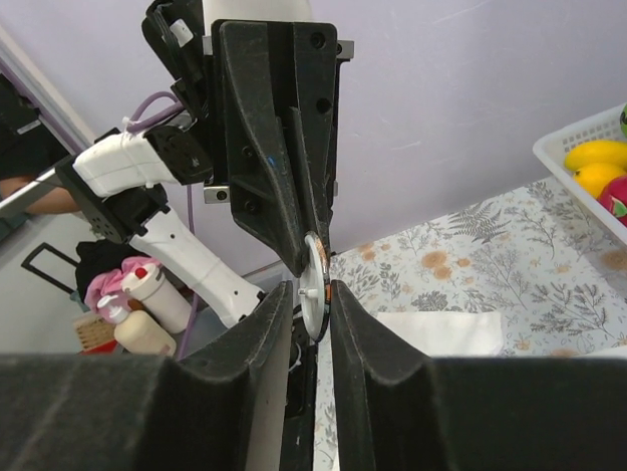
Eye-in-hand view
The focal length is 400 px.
Does the brooch seen at <314, 285> sit beyond the 65 millimeters mark from the camera? Reply YES or NO.
=> YES
Tell which is farther away: the spot at <610, 80> or the spot at <268, 405>. Answer in a sentence.
=> The spot at <610, 80> is further.
Looking at this photo, would you say the spot at <16, 391> is nearer to the camera than the spot at <352, 395>? Reply YES or NO.
=> YES
If you measured straight from the spot at <268, 405> to the brooch seen at <314, 285> with a ruler, what would you get? Tell me briefly.
=> Somewhere around 68 millimeters.
How much more distant from the viewpoint is the spot at <305, 372> than the spot at <305, 436>? Tell me briefly.
=> Approximately 84 millimeters.
What's the z-distance of the spot at <243, 219> from the camera? Tell me briefly.
=> About 217 millimeters from the camera.
